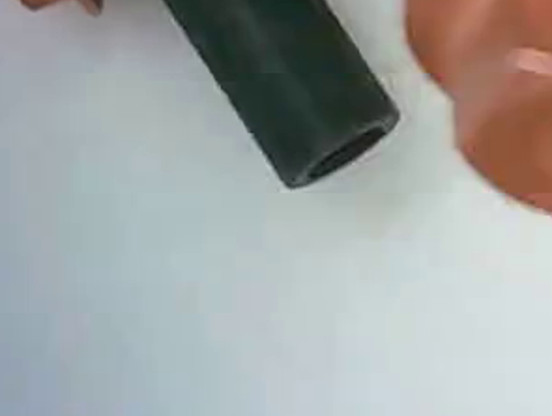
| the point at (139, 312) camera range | 25.7 cm. |
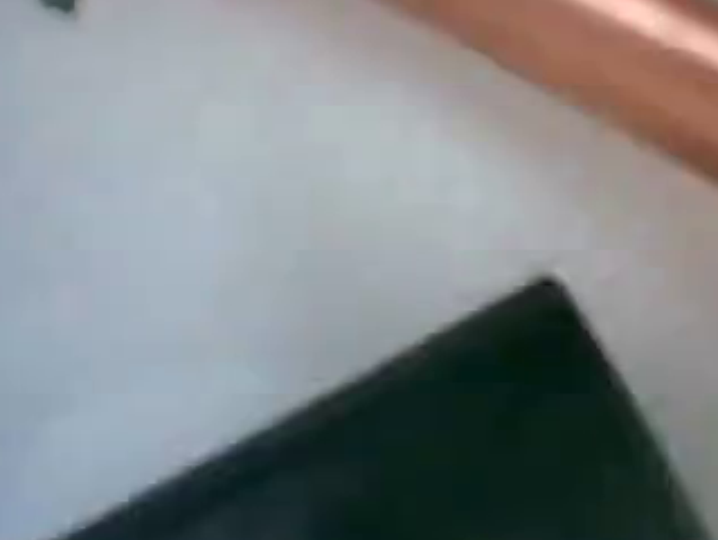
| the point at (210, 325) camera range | 15.7 cm. |
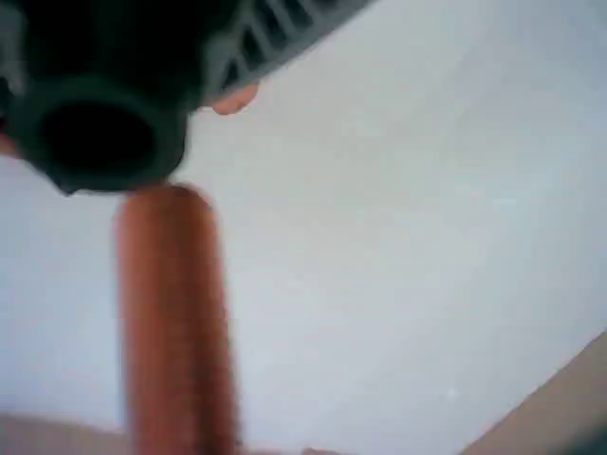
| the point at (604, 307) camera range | 20.5 cm. |
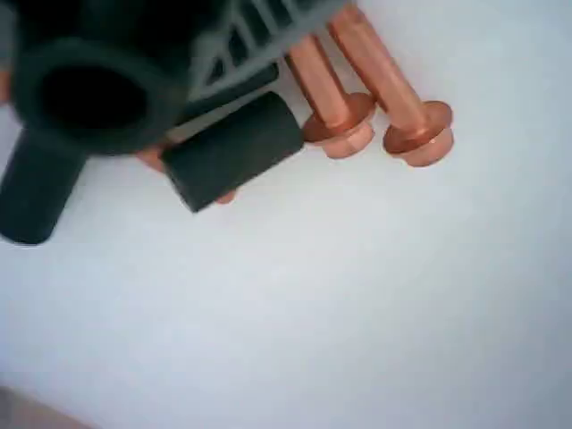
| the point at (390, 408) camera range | 19.7 cm. |
